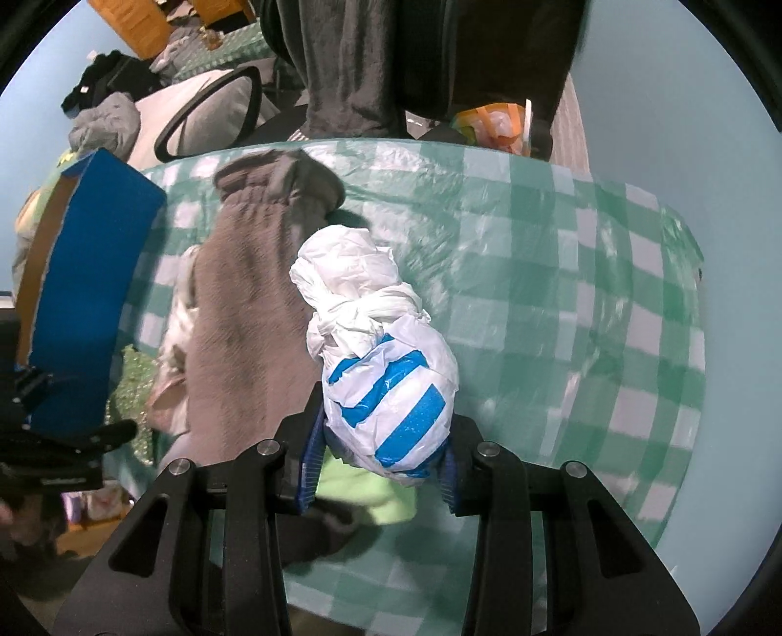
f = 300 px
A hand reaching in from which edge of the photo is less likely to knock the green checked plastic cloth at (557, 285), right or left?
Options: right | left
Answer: left
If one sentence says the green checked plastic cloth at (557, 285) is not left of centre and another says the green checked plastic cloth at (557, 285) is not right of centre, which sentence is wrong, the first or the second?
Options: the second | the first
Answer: the second
